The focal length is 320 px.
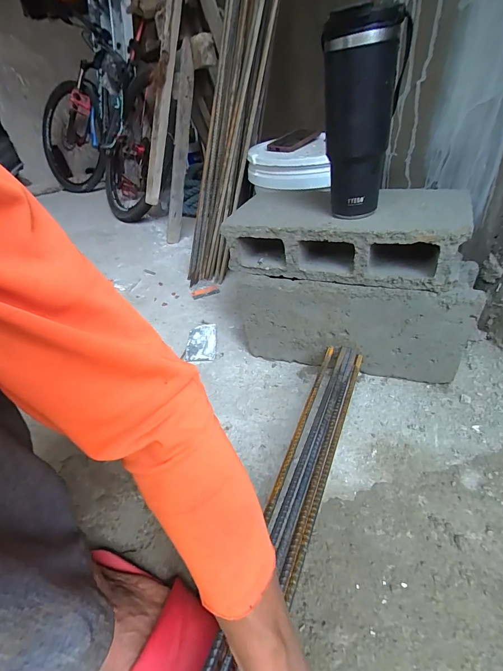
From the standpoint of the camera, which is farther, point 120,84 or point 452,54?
point 120,84

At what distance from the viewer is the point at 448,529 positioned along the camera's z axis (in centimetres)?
42.3

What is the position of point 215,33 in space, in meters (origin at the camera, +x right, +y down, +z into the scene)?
(-0.114, -0.957, 1.000)

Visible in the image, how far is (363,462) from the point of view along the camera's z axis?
1.658ft

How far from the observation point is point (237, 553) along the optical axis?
0.214m

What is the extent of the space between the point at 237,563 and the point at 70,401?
0.505ft

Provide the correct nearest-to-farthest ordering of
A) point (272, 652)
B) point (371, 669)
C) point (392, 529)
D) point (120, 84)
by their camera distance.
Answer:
point (272, 652)
point (371, 669)
point (392, 529)
point (120, 84)

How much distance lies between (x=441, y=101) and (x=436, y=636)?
888 mm

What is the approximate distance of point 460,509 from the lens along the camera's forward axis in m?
0.438

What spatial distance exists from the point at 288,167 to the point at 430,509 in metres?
0.696

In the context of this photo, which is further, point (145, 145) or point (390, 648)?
point (145, 145)

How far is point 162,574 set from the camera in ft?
1.391

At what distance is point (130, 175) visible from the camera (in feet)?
6.971

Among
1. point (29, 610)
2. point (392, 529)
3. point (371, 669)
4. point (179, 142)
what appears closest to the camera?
point (29, 610)

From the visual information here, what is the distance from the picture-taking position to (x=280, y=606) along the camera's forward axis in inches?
8.99

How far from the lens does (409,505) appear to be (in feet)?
1.479

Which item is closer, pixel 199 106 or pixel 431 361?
pixel 431 361

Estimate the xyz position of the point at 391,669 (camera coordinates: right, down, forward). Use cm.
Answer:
(15.0, 35.8, 33.8)

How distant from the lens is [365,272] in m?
0.512

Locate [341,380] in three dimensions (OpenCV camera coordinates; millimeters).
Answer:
(157, 78, 550)

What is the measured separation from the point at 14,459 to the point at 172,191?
3.932ft

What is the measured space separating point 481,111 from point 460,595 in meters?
0.759

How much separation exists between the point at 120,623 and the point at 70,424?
30.8 centimetres
